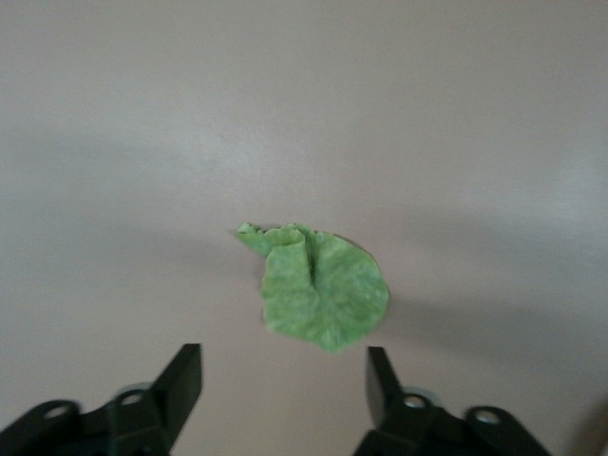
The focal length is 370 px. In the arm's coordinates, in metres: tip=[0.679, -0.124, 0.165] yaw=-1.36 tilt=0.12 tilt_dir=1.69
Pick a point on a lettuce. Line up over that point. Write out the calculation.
Lettuce: at (322, 294)
Where the gripper would land: (318, 287)
Gap right in the image ≈ 0.004 m
Gap up in the image ≈ -0.007 m
Image right, in the arm's axes = (cos(yaw), sin(yaw)) = (cos(-1.36), sin(-1.36)) = (0.209, -0.978)
Image up, in the arm's axes = (-sin(yaw), cos(yaw)) = (0.978, 0.209)
Move = gap right · image right + gap up · image up = 0.004 · (0.209, -0.978) + (-0.007) · (0.978, 0.209) = (-0.006, -0.005) m
Goal = tip + move = (0.679, -0.124) + (-0.006, -0.005) = (0.673, -0.129) m
Length of the move = √((-0.006)² + (-0.005)²) = 0.008 m
Lined up before moving (within 0.02 m)? 0.008 < 0.02, so yes
